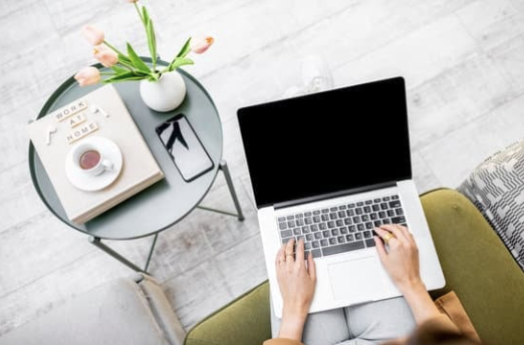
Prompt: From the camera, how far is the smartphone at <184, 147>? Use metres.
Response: Roughly 1.411m

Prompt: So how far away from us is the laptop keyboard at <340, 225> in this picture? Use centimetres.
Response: Roughly 132.5cm

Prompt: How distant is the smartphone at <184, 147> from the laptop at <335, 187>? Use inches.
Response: Roughly 14.1in

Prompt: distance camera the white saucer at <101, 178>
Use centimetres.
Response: Roughly 134.2cm

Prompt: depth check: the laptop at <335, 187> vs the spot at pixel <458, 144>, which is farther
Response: The spot at pixel <458, 144>

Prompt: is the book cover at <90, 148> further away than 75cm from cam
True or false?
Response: True

